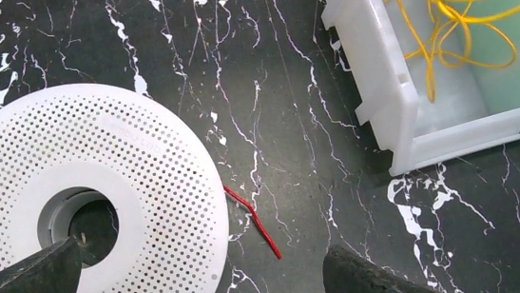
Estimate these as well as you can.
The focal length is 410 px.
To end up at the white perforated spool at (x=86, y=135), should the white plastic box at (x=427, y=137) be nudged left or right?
left
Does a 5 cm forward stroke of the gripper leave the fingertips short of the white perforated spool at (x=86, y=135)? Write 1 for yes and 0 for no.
1
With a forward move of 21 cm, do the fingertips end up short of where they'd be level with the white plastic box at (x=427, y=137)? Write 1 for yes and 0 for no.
0
